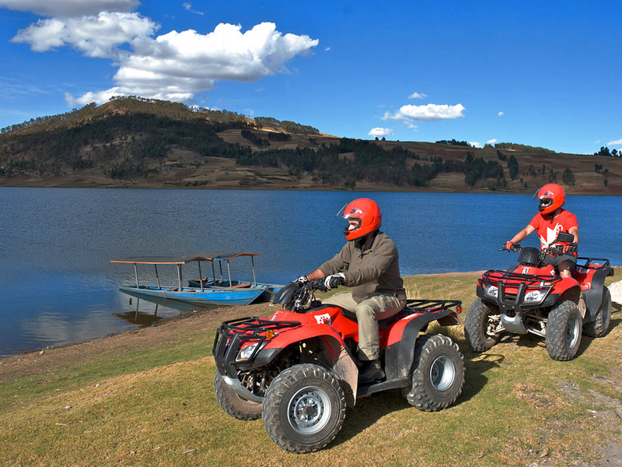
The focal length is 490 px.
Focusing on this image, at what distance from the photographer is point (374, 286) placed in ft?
17.0

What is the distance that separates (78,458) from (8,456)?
0.74 meters

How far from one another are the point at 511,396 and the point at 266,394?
9.55ft

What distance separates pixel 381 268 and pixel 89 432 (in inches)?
136

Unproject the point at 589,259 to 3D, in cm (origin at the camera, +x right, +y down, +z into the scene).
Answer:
(449, 42, 786)

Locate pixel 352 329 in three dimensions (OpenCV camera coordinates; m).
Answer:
(0.43, 0.99, 5.04)

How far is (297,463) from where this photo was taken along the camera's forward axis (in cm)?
425

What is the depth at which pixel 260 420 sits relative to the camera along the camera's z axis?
507 centimetres

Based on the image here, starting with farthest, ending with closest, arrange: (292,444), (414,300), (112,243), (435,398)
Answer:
1. (112,243)
2. (414,300)
3. (435,398)
4. (292,444)

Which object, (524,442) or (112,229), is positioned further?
(112,229)

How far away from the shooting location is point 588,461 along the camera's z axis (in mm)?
4059

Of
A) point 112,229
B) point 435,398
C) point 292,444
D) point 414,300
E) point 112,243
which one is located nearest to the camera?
point 292,444

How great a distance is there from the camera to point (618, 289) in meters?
10.0

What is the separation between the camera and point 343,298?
5.30 metres

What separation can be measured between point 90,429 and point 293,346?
2.34m

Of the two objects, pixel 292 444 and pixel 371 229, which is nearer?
pixel 292 444

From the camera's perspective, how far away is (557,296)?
6.45 metres

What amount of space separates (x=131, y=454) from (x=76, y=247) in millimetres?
32967

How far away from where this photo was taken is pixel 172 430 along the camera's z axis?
4.95m

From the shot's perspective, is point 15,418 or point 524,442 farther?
point 15,418

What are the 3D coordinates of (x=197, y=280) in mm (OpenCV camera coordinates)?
(-5233, 2176, 22562)

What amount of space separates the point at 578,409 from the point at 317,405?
9.12 feet

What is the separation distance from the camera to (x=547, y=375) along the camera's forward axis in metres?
6.04
